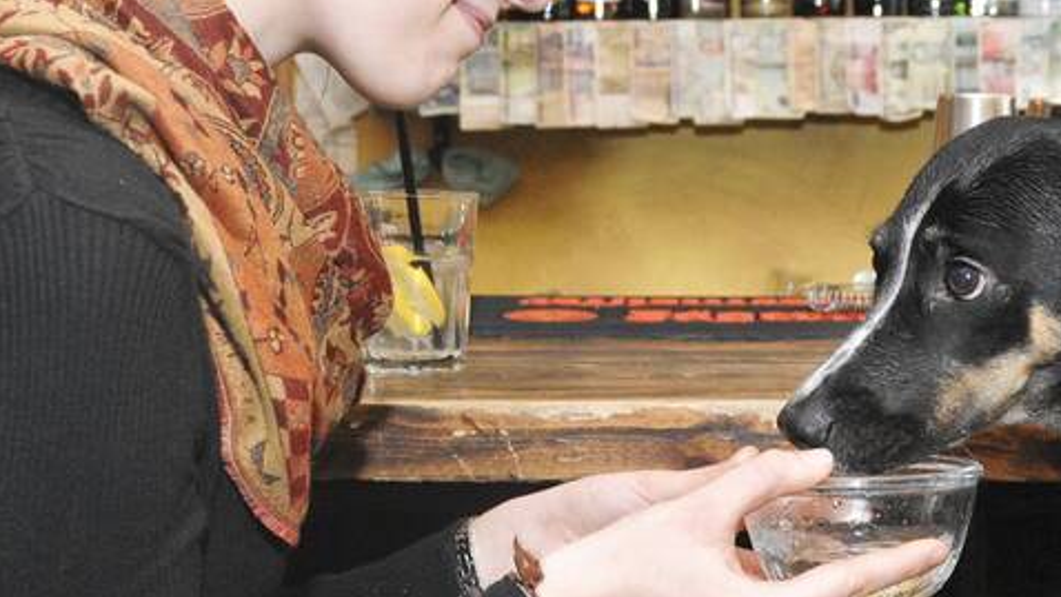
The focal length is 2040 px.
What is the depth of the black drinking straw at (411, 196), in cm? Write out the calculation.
Edge pixels: (400, 112), (421, 263)
True size ≈ 13.3 cm
Size in pixels = √((421 − 400)² + (263 − 112)²) = 152 px
Distance = focal length × true size ÷ size in pixels = 2040 × 13.3 ÷ 152 = 178.5 cm
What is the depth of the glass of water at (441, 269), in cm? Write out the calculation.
Edge pixels: (420, 189), (423, 367)
True size ≈ 15.6 cm
Size in pixels = √((423 − 420)² + (367 − 189)²) = 178 px
Distance = focal length × true size ÷ size in pixels = 2040 × 15.6 ÷ 178 = 178.8 cm
